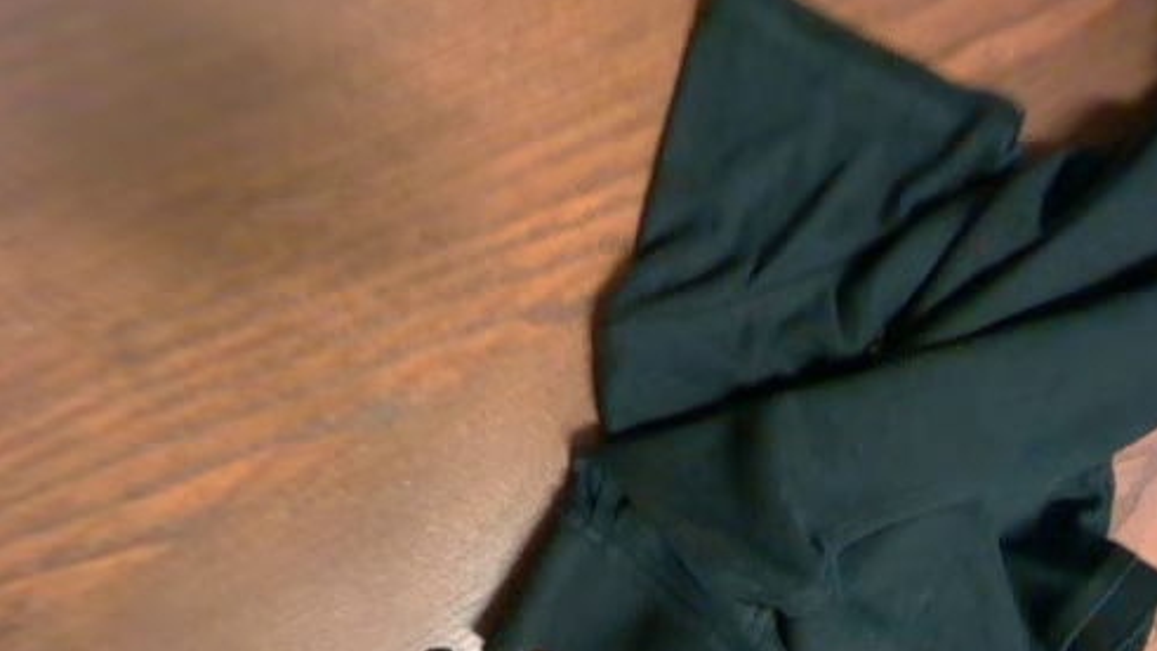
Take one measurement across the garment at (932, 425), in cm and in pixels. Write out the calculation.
Actual size ≈ 23.2 cm
Opposite edges: (603, 311), (1111, 487)
Size in pixels = √((1111 - 603)² + (487 - 311)²) = 538 px
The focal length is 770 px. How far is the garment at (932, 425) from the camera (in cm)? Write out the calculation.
Depth = focal length × actual size / size in pixels = 770 × 23.2 / 538 = 33.2 cm
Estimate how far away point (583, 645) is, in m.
0.294
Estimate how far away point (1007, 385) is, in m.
0.315
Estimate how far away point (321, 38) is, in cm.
31.2
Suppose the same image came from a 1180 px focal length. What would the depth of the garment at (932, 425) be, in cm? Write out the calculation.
Depth = focal length × actual size / size in pixels = 1180 × 23.2 / 538 = 50.9 cm
